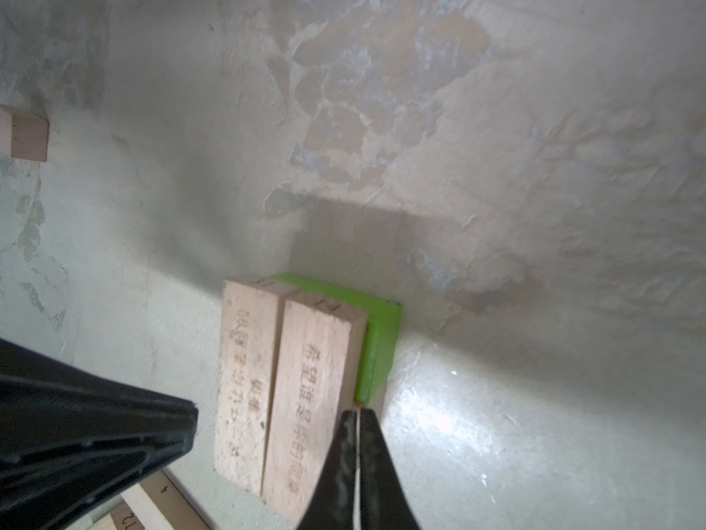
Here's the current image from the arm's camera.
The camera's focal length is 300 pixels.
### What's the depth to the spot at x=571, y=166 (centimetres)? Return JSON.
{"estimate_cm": 9.8}

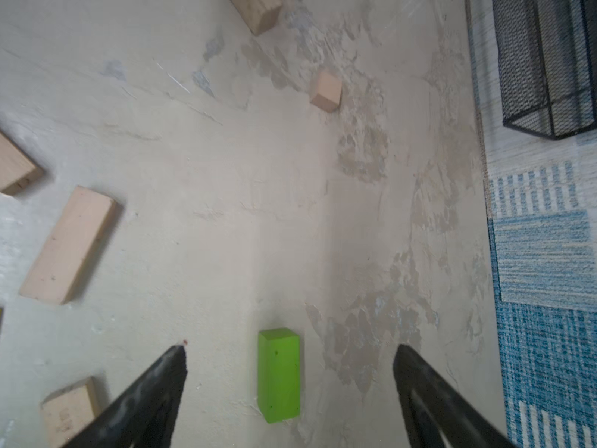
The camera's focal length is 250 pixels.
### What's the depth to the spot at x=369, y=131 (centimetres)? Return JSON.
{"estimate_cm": 33.1}

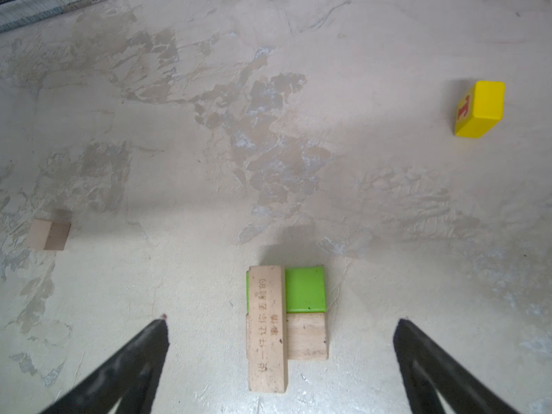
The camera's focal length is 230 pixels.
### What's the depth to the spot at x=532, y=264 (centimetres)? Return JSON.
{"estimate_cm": 16.7}

